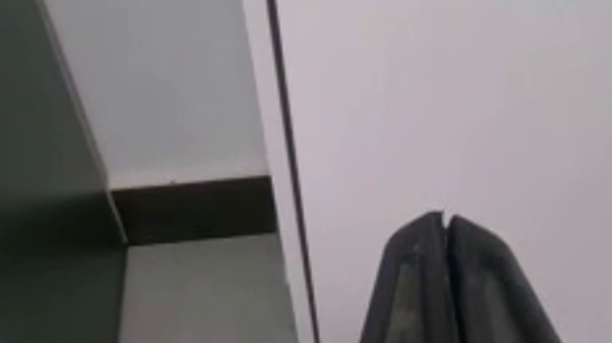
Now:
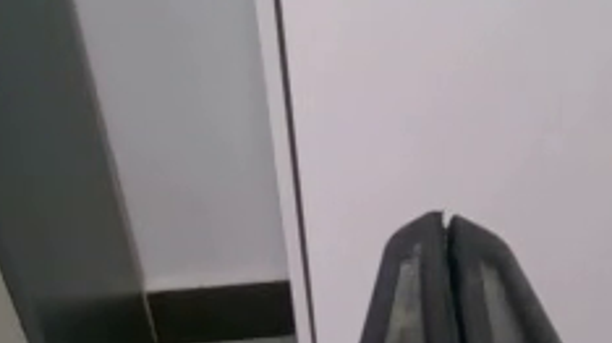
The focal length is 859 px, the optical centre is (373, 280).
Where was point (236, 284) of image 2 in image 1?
[215, 179]
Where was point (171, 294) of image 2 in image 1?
[139, 191]
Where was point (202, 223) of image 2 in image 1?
[171, 111]
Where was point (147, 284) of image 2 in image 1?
[111, 181]
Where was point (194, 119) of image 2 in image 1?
out of view
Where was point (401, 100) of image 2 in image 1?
[433, 21]
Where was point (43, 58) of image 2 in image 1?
out of view
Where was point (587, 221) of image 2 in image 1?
out of view
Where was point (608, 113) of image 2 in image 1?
out of view
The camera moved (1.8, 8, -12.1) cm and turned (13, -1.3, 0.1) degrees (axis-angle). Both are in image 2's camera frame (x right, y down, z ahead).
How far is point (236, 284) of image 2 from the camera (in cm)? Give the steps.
Same point in image 1: (215, 179)
Lens distortion: small
Corrected for the turn = (215, 179) rotated by (-13, 1.3, -0.1) degrees = (235, 375)
Disparity in y = 375 - 284 = 91 px
Pixels from centre = 375 - 280 = 95 px
Depth = (focal length * move down - pixels from centre * move ahead) / disparity = (859 * 8 - 95 * (-12.1)) / 91 = (6872 - (-1149.5)) / 91 = 8021.5 / 91 = 88.1 cm
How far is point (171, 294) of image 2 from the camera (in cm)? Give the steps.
Same point in image 1: (139, 191)
Lens distortion: small
Corrected for the turn = (139, 191) rotated by (-13, 1.3, -0.1) degrees = (159, 387)
Disparity in y = 387 - 294 = 93 px
Pixels from centre = 387 - 280 = 107 px
Depth = (focal length * move down - pixels from centre * move ahead) / disparity = (859 * 8 - 107 * (-12.1)) / 93 = (6872 - (-1294.7)) / 93 = 8166.7 / 93 = 87.8 cm
